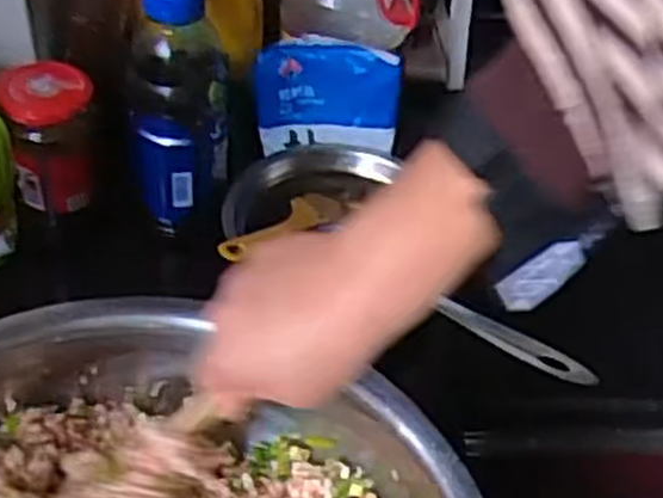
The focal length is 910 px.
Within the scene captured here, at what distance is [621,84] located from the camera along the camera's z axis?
1.185 ft

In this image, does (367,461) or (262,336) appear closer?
(262,336)

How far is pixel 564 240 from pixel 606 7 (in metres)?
0.12

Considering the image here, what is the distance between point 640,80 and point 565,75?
2.9cm

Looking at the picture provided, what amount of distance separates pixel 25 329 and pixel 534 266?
0.28 metres

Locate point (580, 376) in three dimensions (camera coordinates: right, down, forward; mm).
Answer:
(157, 81, 575)

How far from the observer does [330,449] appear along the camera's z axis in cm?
53.8

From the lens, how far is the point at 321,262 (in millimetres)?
437

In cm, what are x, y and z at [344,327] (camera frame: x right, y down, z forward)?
(0.6, 3.7, 43.4)

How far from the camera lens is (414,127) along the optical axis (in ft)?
2.90

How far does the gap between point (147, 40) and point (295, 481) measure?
0.31 meters

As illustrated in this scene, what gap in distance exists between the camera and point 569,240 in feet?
1.44

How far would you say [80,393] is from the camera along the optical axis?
547 mm

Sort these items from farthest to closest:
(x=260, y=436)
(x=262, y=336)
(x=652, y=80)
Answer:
(x=260, y=436), (x=262, y=336), (x=652, y=80)

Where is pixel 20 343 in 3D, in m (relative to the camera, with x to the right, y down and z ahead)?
(-0.174, 0.053, 0.510)

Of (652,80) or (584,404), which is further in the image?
(584,404)

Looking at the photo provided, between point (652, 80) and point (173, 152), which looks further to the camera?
point (173, 152)

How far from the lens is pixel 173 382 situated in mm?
561

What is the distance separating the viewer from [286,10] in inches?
28.57

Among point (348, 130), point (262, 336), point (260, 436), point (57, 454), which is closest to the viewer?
point (262, 336)

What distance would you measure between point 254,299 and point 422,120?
1.558 ft

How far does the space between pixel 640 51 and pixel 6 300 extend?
53.7 centimetres

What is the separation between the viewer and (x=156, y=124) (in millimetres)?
636
